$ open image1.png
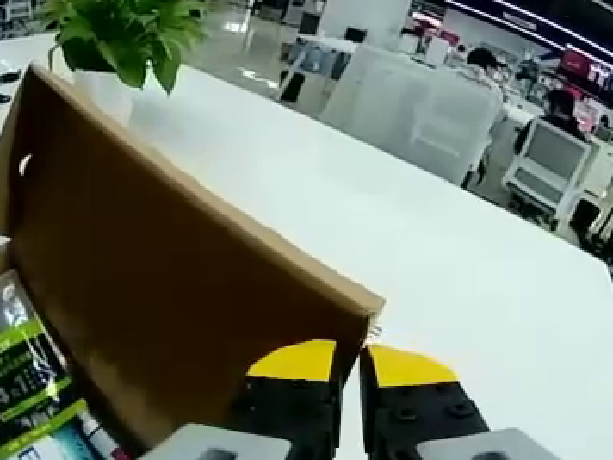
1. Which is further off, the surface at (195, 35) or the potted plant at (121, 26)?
the surface at (195, 35)
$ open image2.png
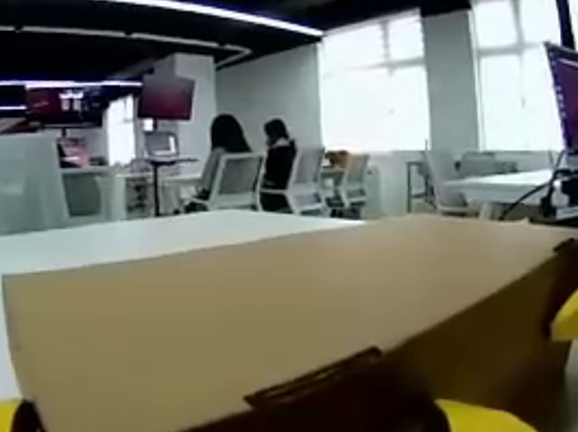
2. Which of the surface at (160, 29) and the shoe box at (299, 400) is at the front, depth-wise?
the shoe box at (299, 400)
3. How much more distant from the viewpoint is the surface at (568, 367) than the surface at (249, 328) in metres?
0.139 meters
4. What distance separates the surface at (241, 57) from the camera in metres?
6.137 meters
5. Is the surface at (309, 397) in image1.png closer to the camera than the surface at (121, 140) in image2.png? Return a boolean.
true
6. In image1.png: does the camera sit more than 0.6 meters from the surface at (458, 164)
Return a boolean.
true
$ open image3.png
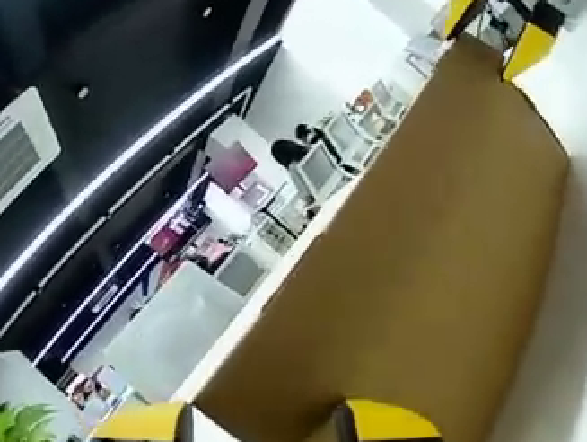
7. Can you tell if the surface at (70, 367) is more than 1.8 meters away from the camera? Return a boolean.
true
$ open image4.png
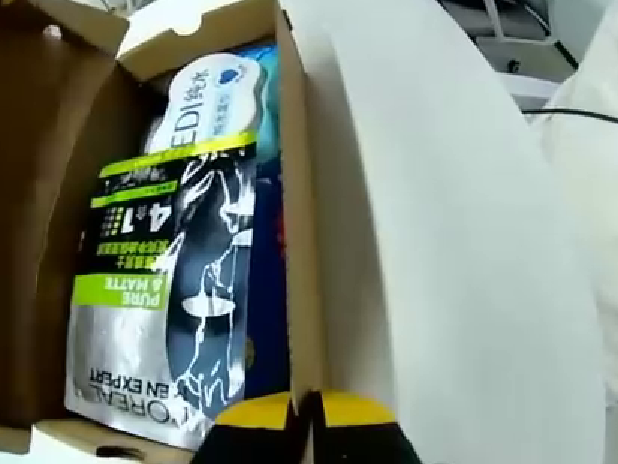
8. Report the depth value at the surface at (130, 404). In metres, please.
0.116 meters
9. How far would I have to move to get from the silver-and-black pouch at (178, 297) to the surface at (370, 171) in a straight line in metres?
0.149 meters
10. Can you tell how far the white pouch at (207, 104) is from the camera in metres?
0.183 meters
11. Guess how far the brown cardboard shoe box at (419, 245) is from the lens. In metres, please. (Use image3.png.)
0.157 meters
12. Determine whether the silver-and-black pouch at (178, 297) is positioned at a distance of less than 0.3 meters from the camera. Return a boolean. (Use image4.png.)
true
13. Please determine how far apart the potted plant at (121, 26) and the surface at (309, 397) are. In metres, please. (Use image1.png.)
0.666 meters
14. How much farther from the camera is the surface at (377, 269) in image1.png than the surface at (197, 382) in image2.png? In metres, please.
0.432 meters
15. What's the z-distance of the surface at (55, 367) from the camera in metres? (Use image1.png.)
0.212 meters
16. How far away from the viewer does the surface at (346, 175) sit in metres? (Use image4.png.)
0.219 meters
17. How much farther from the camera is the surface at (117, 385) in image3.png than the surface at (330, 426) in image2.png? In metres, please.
3.969 meters
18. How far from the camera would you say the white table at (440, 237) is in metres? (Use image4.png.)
0.186 meters
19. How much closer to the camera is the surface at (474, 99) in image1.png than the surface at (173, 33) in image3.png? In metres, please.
2.301 meters
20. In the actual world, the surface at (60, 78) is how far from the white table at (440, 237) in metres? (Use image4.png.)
0.292 meters
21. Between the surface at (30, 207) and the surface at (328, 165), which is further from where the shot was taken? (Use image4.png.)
the surface at (328, 165)
